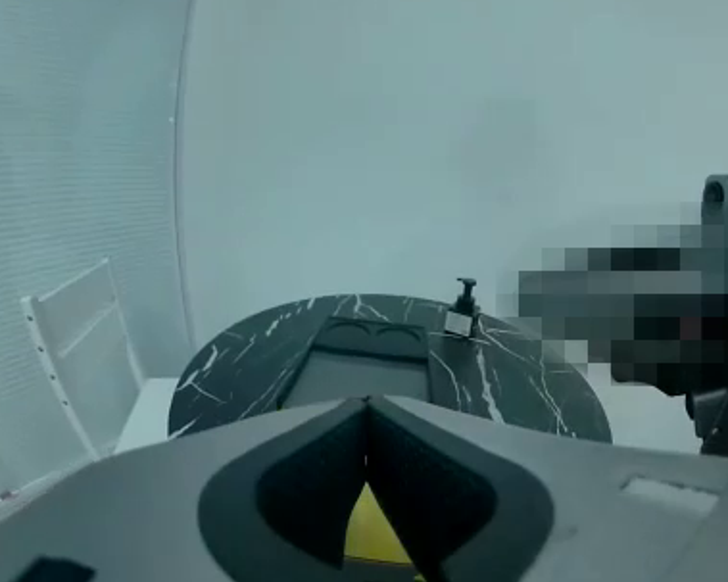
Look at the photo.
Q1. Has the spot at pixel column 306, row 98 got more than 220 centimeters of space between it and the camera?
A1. no

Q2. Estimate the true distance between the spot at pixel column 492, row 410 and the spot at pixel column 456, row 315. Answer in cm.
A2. Approximately 25.7 centimeters.

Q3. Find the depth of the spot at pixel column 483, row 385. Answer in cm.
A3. It's about 51.7 centimeters away.

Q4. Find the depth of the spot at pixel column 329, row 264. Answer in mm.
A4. It's 1018 millimeters away.

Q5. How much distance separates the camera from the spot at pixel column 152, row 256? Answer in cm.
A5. Roughly 101.0 centimeters from the viewpoint.

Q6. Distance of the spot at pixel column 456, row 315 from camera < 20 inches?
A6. no

